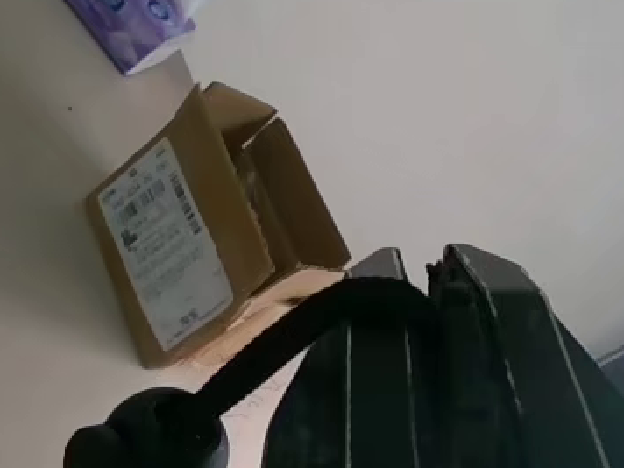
The spot at pixel (218, 302) and the spot at pixel (90, 248): which of them is farther from the lens?

The spot at pixel (90, 248)

Is it more than 100cm from the camera to the spot at pixel (144, 85)?

No

Camera distance of the spot at pixel (519, 318)?

7.0cm

